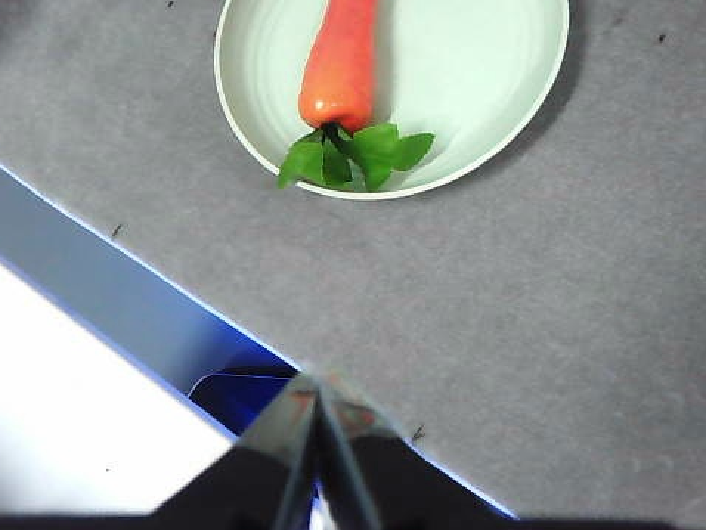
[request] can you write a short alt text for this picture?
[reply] a toy-like carrot with green leaves rests on a pale plate on a gray surface, with a gripper in the foreground.
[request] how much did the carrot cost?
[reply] can't tell from the photo
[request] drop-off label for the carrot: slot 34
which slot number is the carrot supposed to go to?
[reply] slot 34
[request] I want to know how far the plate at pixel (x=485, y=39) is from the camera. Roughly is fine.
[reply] 383 millimetres
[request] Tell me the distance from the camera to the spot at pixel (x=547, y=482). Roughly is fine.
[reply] 325 millimetres
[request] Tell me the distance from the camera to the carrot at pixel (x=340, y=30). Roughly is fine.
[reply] 377 millimetres
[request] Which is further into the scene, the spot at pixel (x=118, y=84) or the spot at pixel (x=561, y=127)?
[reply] the spot at pixel (x=118, y=84)
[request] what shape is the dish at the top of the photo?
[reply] round
